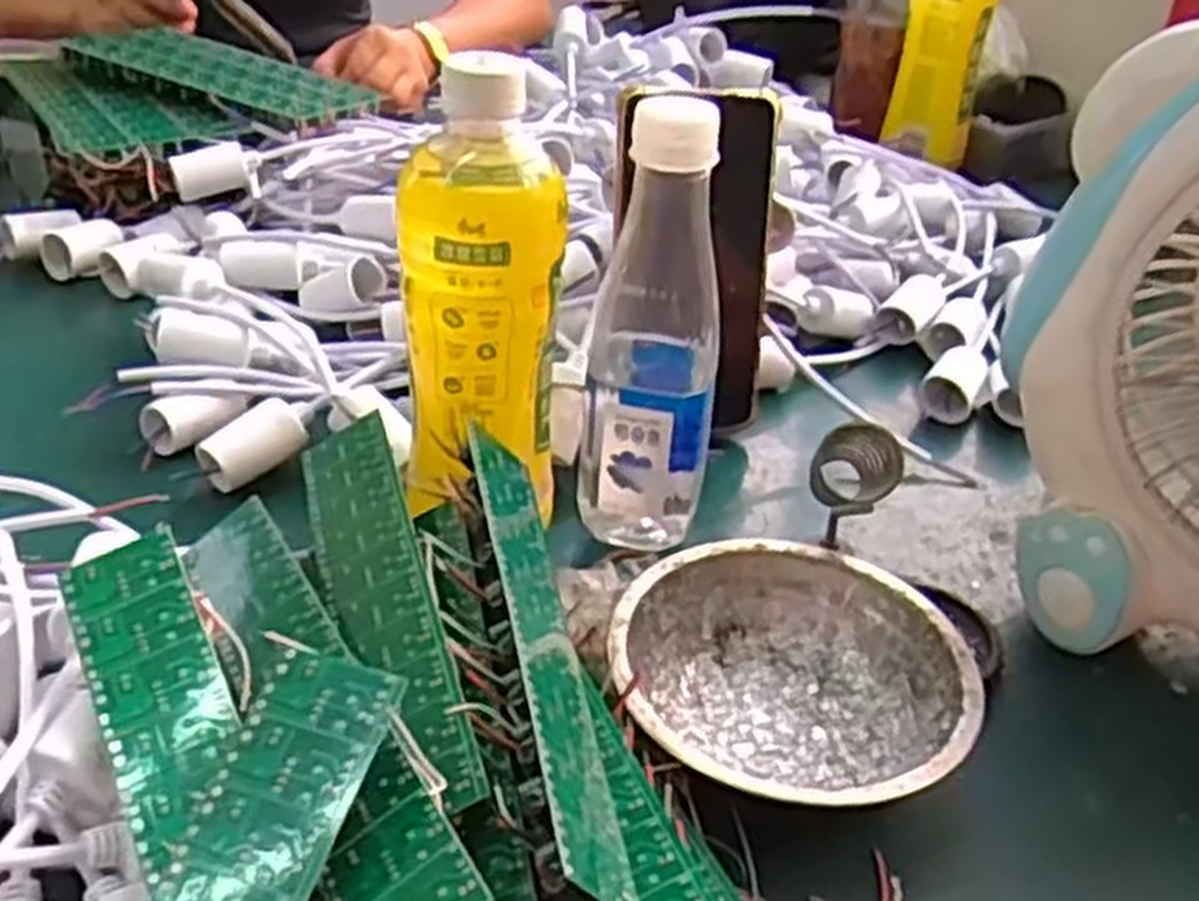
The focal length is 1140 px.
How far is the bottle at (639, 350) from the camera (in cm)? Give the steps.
Edge pixels: (676, 95), (633, 551)
Real span ≈ 19.3 cm
Span in pixels = √((676 - 633)² + (551 - 95)²) = 458 px
Depth = focal length × real span / span in pixels = 1140 × 19.3 / 458 = 48.0 cm
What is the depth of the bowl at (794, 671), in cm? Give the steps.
Edge pixels: (608, 627), (983, 719)
Real span ≈ 14.0 cm
Span in pixels = √((983 - 608)² + (719 - 627)²) = 386 px
Depth = focal length × real span / span in pixels = 1140 × 14.0 / 386 = 41.3 cm
